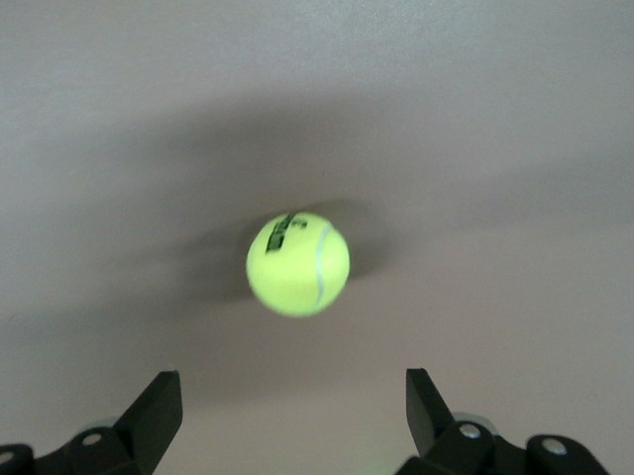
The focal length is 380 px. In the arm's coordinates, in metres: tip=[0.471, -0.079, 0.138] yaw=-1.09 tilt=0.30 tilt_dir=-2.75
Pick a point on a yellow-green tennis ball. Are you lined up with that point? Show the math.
Yellow-green tennis ball: at (298, 259)
Spot straight below the gripper: (304, 278)
Error right in the picture: about -0.003 m
Error up in the picture: about 0.011 m
Picture right, in the arm's axes = (cos(yaw), sin(yaw)) = (cos(-1.09), sin(-1.09)) = (0.462, -0.887)
Picture up, in the arm's axes = (-sin(yaw), cos(yaw)) = (0.887, 0.462)
Move = error right * picture right + error up * picture up = -0.003 * (0.462, -0.887) + 0.011 * (0.887, 0.462) = (0.008, 0.008) m
New position = tip + move = (0.471, -0.079) + (0.008, 0.008) = (0.479, -0.071) m
Distance to move = sqrt(0.008^2 + 0.008^2) = 0.011 m
Lined up (within 0.02 m)? 0.011 < 0.02, so yes
